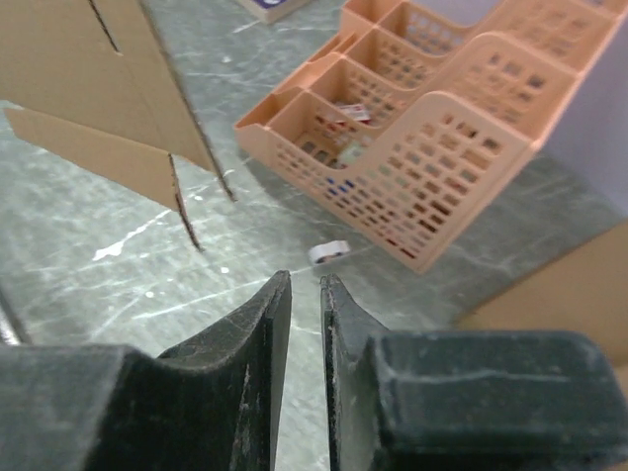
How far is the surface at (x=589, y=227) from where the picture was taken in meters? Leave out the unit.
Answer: 0.54
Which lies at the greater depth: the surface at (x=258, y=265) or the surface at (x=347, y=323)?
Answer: surface at (x=258, y=265)
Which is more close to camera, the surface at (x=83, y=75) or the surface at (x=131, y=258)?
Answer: surface at (x=83, y=75)
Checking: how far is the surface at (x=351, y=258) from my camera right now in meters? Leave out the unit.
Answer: 0.51
